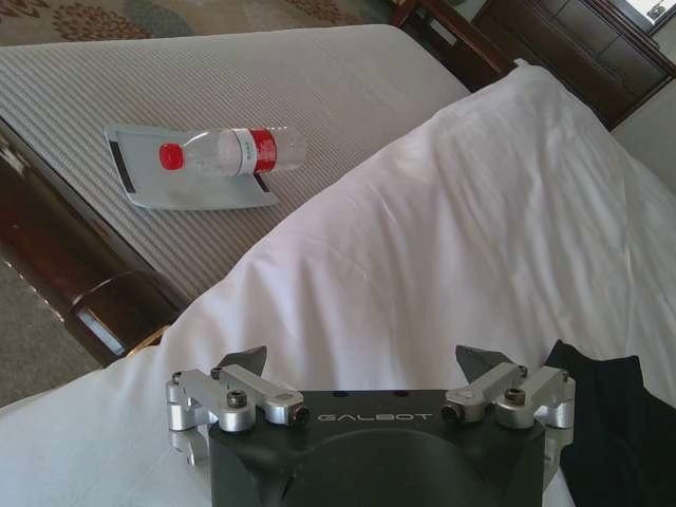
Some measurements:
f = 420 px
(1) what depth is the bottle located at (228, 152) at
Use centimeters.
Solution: I'd say 54.8 centimeters.
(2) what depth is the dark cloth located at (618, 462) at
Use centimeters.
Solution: I'd say 32.2 centimeters.
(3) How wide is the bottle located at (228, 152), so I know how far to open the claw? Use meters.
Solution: Close to 0.062 meters.
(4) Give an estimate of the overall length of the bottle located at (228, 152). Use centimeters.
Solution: It comes to about 20.9 centimeters.
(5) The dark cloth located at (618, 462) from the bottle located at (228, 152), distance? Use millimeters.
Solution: It's about 523 millimeters.
